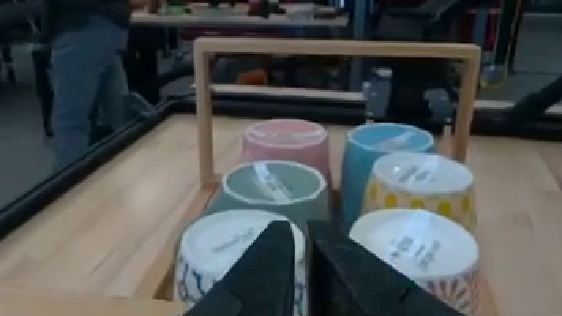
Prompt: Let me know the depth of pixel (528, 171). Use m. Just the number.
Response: 0.589

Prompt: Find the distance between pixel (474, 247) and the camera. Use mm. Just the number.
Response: 250

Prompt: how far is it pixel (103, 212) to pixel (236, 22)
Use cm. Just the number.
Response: 225.0

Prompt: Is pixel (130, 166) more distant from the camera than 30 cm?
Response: yep

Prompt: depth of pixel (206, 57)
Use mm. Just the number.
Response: 473

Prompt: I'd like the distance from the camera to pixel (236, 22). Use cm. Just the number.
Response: 261.4

